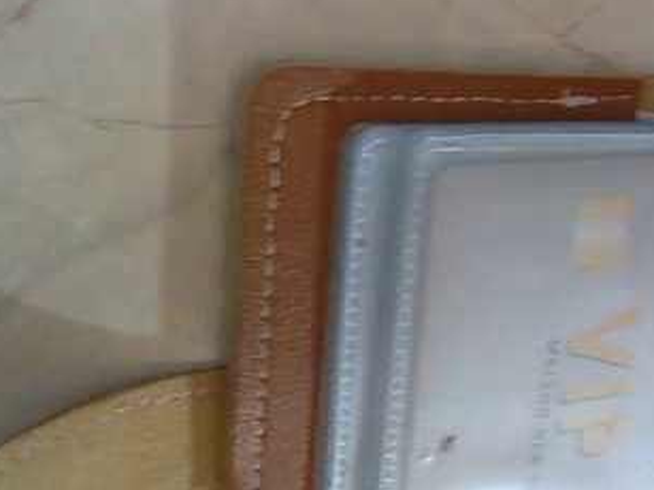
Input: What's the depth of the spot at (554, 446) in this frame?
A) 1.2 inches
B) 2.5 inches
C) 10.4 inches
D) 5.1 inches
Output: D)
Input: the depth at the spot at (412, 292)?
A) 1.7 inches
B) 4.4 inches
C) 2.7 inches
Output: B)
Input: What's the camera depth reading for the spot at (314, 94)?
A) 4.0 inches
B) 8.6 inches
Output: A)
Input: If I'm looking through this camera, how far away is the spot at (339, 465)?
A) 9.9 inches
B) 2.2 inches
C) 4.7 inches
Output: C)
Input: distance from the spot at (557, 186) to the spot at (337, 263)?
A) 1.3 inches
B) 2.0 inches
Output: A)
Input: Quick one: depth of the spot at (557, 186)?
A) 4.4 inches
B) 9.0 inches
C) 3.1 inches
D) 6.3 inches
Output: A)
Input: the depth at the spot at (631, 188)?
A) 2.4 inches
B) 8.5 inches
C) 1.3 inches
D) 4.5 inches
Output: D)
